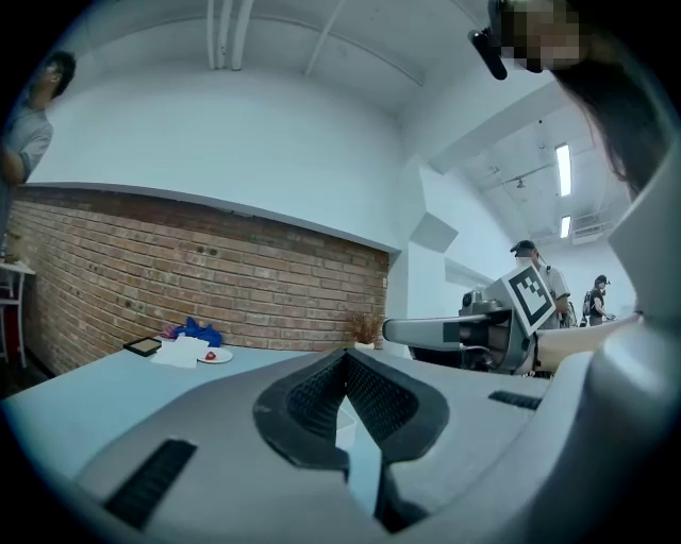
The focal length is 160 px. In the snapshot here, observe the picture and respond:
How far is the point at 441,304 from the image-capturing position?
1039 mm

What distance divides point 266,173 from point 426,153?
124.5cm

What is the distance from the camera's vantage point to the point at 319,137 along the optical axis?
88.7cm

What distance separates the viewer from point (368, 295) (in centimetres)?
102.7

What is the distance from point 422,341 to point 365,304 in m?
0.883

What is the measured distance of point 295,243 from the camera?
87.0 cm

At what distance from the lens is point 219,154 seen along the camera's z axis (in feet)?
1.994

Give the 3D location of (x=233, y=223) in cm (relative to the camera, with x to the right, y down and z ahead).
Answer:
(-57.2, -25.2, 73.6)

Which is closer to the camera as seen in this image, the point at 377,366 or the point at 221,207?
the point at 377,366

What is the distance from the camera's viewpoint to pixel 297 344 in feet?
2.597

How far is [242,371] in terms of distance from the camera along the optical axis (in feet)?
1.469

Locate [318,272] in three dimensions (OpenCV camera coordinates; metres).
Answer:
(-0.134, 0.007, 0.906)

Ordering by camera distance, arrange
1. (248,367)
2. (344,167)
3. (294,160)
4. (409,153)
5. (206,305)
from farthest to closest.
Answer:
1. (409,153)
2. (344,167)
3. (294,160)
4. (206,305)
5. (248,367)

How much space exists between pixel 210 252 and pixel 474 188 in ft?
11.279

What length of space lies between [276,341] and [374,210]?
0.950 metres

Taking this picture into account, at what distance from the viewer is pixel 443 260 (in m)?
1.122

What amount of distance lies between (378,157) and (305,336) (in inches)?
53.76

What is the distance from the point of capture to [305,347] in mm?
808

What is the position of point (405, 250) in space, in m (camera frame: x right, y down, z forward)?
(0.416, -0.138, 1.005)

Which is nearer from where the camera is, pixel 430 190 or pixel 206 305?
pixel 206 305

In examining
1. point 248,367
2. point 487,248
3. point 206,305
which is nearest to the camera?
point 248,367

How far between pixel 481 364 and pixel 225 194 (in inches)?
37.81

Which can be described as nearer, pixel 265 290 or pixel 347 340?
pixel 265 290
